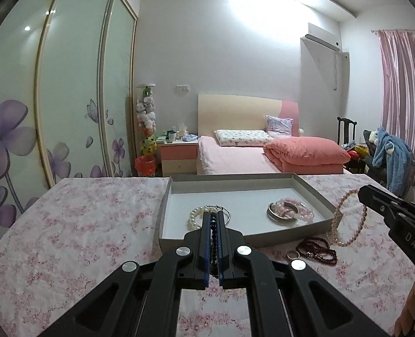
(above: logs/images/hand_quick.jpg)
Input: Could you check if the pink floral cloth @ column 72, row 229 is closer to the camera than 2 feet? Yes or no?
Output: Yes
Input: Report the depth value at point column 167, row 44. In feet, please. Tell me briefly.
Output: About 6.1 feet from the camera.
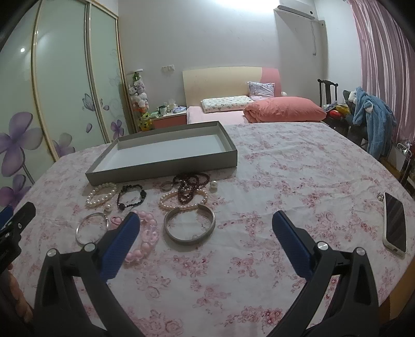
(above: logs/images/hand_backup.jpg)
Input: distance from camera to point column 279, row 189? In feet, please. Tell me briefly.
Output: It's roughly 0.8 feet from the lens.
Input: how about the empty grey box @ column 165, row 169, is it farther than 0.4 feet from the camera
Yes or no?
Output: Yes
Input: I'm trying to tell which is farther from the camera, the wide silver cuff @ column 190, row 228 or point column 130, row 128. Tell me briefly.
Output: Point column 130, row 128 is deeper.
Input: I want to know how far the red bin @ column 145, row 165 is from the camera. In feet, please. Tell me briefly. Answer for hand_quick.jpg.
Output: That's 6.4 feet.
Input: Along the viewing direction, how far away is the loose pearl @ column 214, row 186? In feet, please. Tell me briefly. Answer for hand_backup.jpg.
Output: Around 0.8 feet.
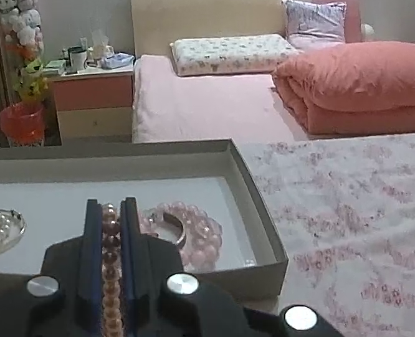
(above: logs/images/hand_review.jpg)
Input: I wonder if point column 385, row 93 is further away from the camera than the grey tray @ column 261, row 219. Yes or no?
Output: Yes
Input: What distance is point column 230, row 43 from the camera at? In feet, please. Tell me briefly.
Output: Close to 6.7 feet.
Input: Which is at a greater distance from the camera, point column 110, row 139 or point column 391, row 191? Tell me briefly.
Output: Point column 110, row 139 is more distant.
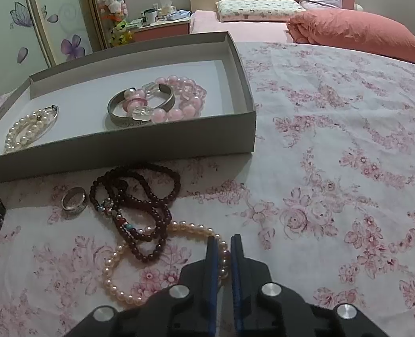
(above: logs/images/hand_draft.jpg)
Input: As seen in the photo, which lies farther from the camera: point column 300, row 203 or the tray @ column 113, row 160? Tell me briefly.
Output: The tray @ column 113, row 160 is deeper.
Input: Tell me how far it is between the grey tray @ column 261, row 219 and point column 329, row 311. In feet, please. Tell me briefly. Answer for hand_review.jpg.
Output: My estimate is 0.3 feet.
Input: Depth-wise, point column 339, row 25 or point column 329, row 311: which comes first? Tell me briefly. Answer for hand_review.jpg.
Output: Point column 329, row 311.
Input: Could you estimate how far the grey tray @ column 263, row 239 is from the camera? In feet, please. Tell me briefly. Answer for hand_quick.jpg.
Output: Looks like 0.8 feet.
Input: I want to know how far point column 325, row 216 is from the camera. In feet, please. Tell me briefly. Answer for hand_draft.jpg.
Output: Maybe 0.4 feet.
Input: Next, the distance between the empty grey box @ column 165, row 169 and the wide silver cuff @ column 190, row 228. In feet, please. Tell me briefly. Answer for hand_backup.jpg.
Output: Roughly 0.4 feet in a straight line.
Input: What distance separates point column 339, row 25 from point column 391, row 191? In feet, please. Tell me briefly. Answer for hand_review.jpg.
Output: That's roughly 6.9 feet.
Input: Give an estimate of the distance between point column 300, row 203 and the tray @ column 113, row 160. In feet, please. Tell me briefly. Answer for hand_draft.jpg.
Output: Approximately 0.4 feet.
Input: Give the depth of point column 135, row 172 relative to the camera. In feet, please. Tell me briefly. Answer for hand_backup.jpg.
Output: Its depth is about 0.9 feet.
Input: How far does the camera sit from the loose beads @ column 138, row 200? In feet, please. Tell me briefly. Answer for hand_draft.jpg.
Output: I'd estimate 0.5 feet.
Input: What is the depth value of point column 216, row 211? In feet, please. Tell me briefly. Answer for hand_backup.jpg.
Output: Close to 0.7 feet.
